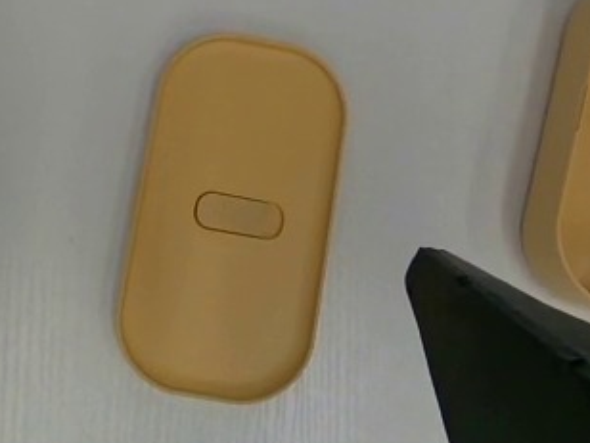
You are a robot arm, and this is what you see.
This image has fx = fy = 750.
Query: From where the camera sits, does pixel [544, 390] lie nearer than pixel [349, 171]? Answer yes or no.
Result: Yes.
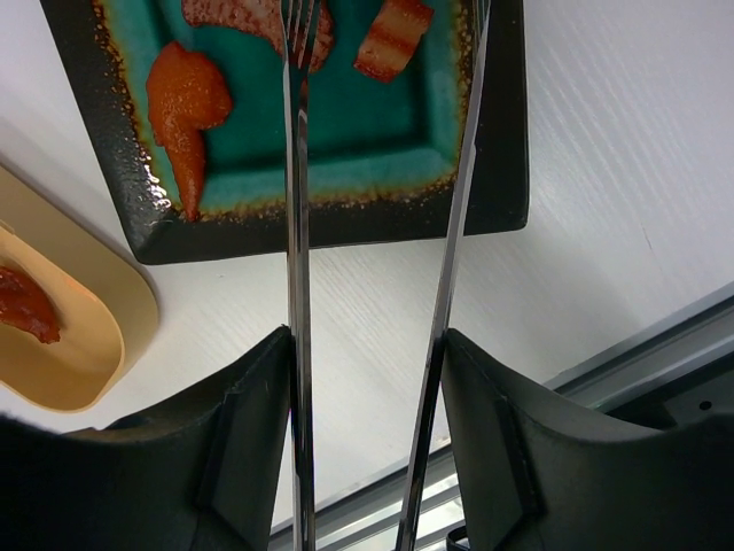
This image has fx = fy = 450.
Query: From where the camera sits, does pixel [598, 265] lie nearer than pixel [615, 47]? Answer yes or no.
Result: No.
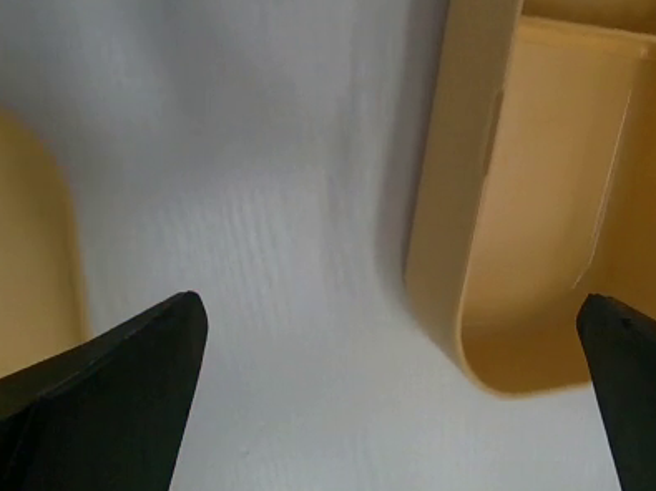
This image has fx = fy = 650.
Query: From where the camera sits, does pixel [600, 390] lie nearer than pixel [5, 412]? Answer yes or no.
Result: No.
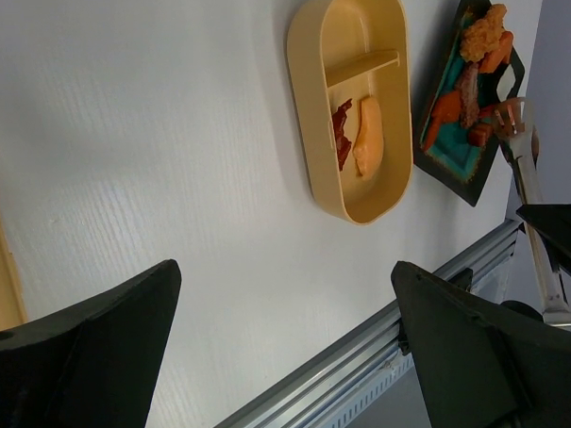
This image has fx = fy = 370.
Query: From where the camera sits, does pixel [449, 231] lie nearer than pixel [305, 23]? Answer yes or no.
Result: No.
